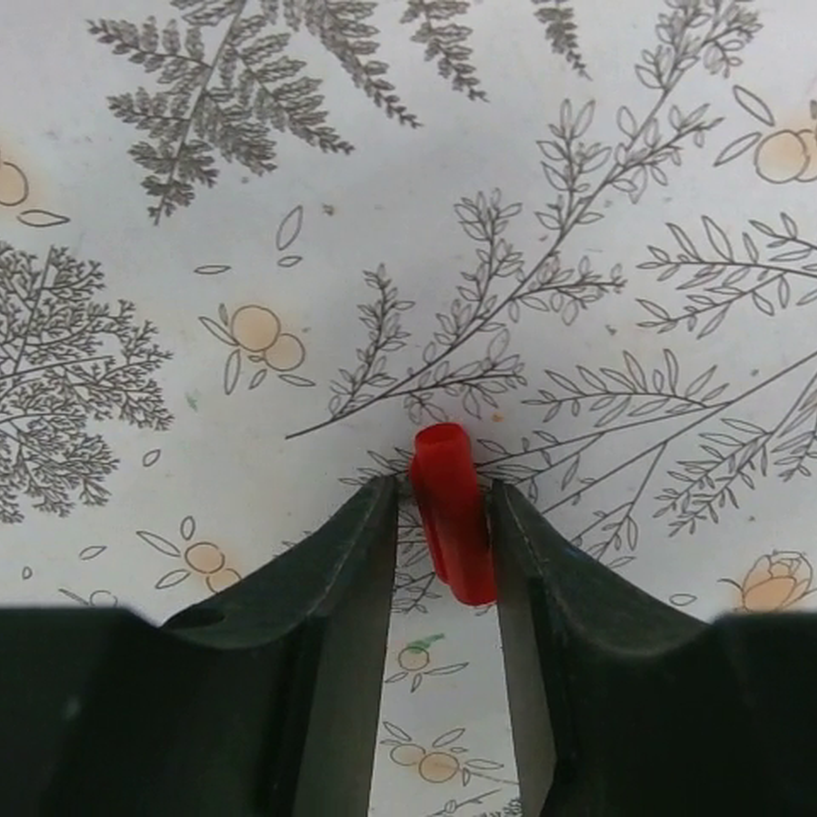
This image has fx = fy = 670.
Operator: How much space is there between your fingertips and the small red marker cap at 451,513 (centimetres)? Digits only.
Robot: 0.8
